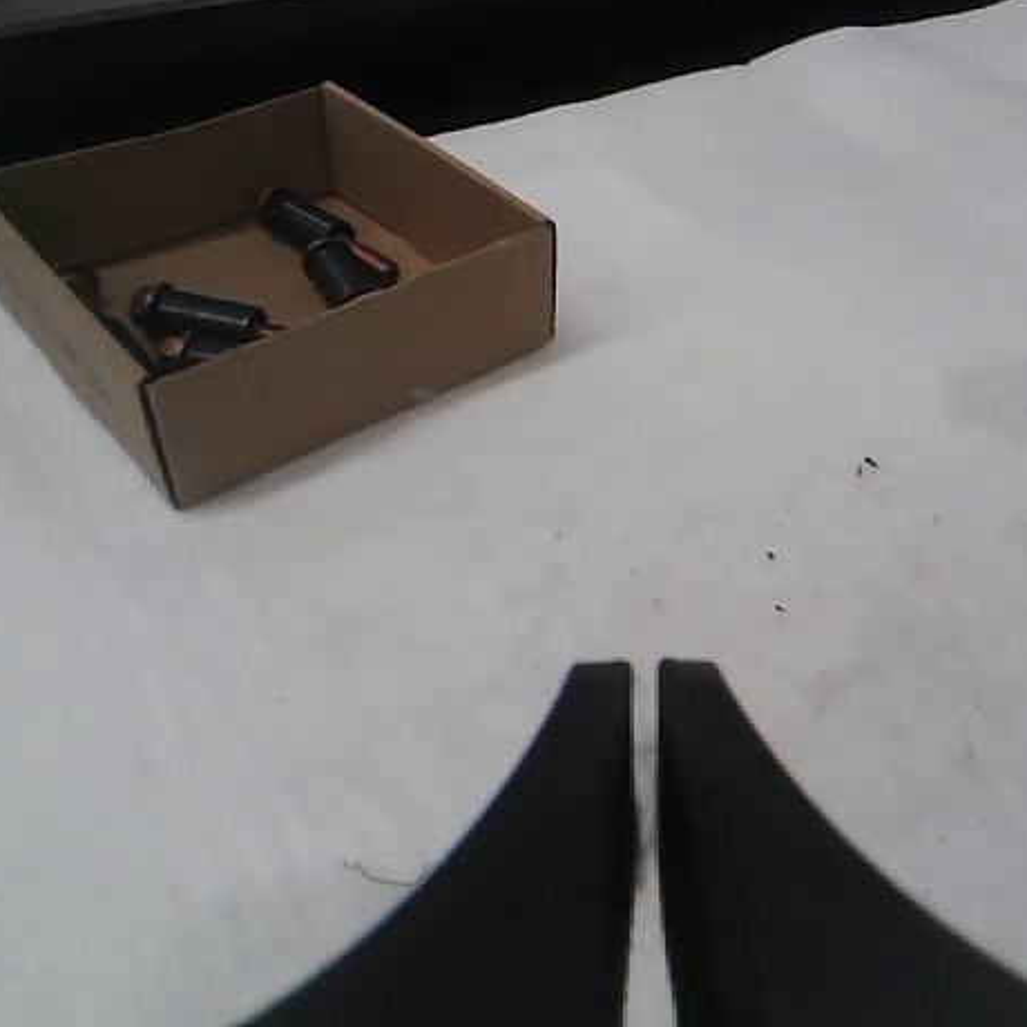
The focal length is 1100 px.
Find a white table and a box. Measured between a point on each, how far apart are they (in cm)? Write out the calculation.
White table: pixel (985, 628), depth ≈ 31.6 cm
Box: pixel (340, 369), depth ≈ 34.5 cm
Difference across the image ≈ 20.7 cm
Depth difference = 34.5 − 31.6 = 2.9 cm
Total distance = √(difference across the image² + depth difference²) = √(20.7² + 2.9²) = 20.9 cm
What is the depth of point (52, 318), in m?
0.35
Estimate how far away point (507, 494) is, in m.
0.35
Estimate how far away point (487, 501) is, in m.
0.34
